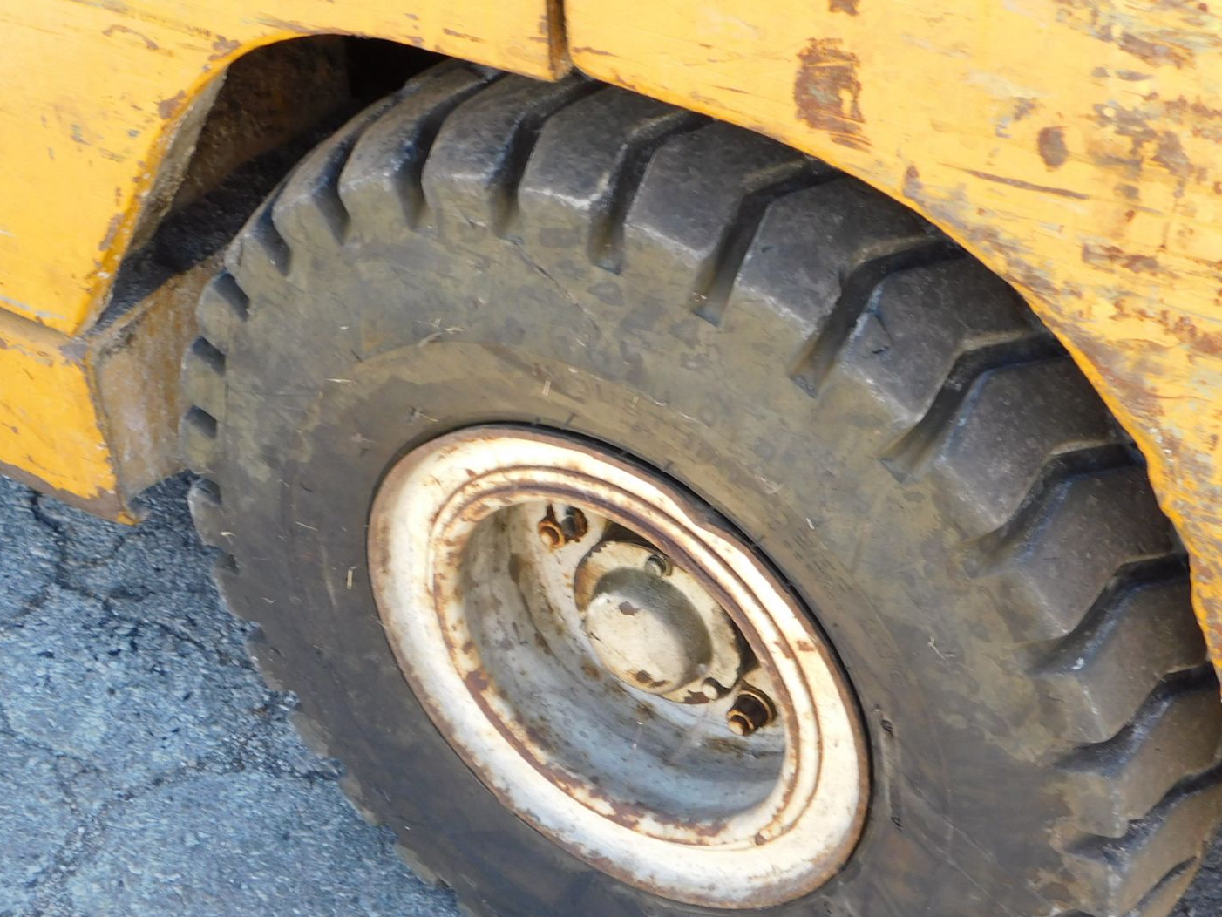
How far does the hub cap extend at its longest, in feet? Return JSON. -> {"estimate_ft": 1.4}
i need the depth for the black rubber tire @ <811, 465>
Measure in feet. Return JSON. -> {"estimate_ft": 4.8}
